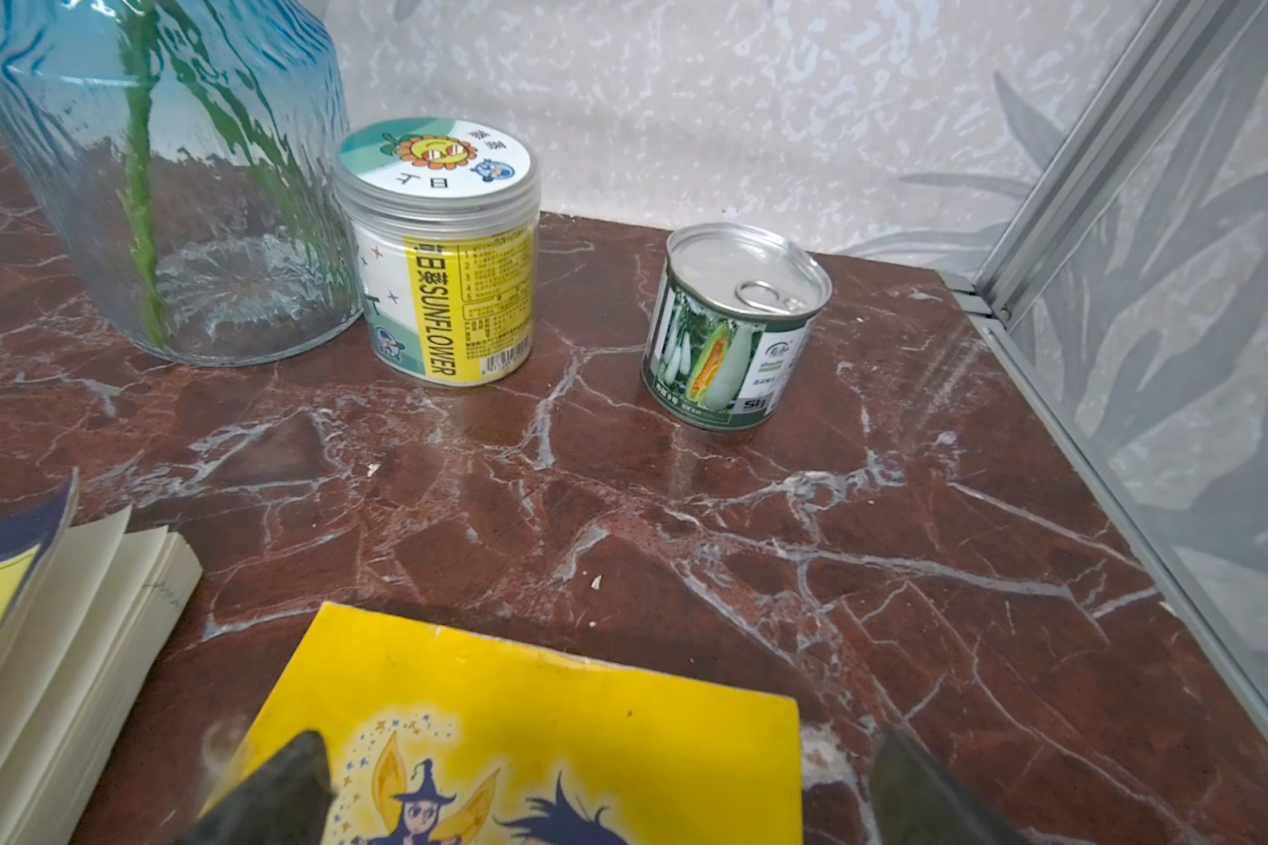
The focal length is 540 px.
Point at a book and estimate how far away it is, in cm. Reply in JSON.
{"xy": [547, 784], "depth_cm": 14.1}
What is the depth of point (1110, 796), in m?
0.175
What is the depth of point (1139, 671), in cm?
20.7
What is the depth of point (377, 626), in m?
0.164
